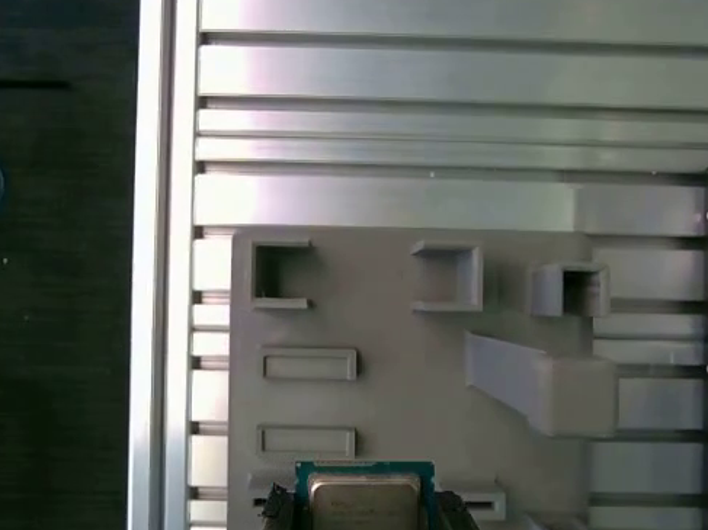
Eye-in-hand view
Along the viewing direction, how far away is the spot at <461, 124>? (Unit: centimetres)
That's 36.0 centimeters.
Judging by depth only, is the cpu at <364, 529> nearer to the viewer than the spot at <44, 253>?
yes
Distance from camera to the spot at <412, 336>: does it exceed 90 centimeters?
no
